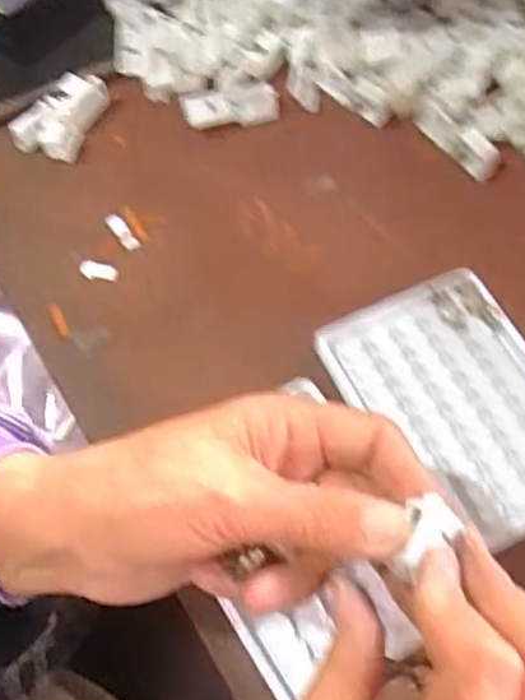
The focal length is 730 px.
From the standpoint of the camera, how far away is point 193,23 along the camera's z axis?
483 mm

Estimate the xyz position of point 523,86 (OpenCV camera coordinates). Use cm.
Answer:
(15.7, -15.9, 43.5)

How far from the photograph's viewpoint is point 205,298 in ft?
1.363

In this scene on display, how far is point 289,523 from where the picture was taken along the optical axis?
9.38 inches

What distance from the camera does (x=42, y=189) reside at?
1.477 feet

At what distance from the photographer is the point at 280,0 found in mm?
472

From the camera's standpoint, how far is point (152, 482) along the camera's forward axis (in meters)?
0.243

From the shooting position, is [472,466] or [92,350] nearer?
[472,466]

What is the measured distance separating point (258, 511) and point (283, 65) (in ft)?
1.079

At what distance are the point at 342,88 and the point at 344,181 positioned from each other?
6.8cm

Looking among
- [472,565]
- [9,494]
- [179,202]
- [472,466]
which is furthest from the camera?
[179,202]

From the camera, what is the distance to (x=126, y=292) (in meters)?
0.414

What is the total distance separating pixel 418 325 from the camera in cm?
37.4

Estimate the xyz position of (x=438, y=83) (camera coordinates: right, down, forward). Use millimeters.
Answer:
(109, -165, 450)

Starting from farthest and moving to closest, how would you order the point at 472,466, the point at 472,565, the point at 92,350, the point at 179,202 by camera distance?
the point at 179,202, the point at 92,350, the point at 472,466, the point at 472,565

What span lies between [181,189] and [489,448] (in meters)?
0.230

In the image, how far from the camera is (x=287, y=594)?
24.3 centimetres

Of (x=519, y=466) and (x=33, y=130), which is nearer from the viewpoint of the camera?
(x=519, y=466)

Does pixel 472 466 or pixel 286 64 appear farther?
pixel 286 64

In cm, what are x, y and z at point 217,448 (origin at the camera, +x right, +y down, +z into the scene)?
(-1.6, 3.4, 25.2)

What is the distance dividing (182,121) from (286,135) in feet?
0.208

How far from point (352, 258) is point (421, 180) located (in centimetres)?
6.8

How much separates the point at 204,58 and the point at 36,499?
0.324 metres
